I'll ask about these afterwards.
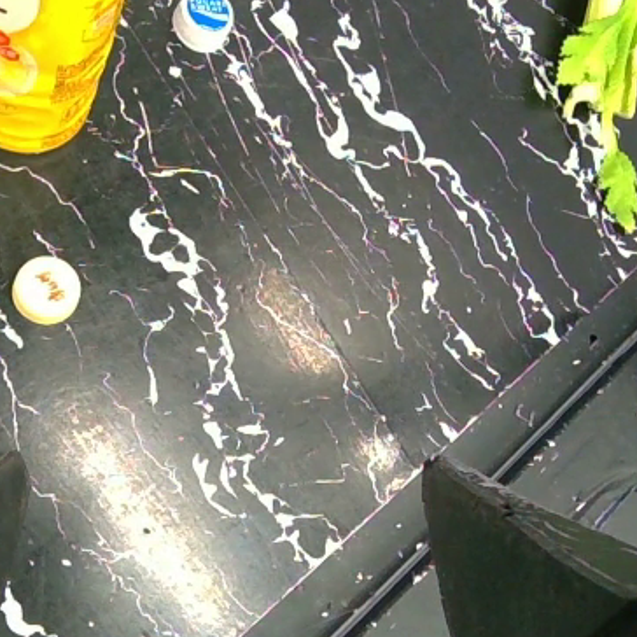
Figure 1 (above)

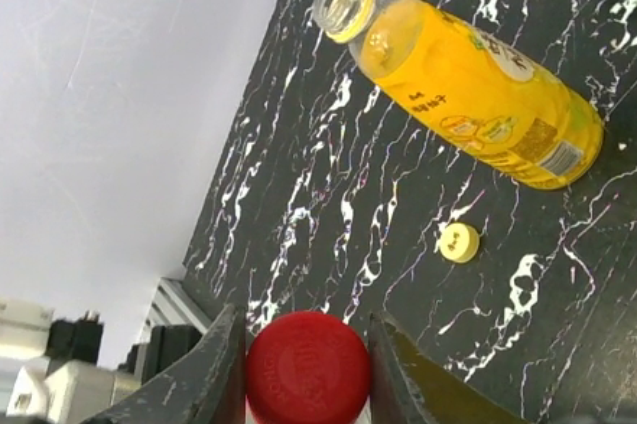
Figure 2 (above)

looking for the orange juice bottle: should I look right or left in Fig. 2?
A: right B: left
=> A: right
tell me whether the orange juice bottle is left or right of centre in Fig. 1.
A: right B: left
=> B: left
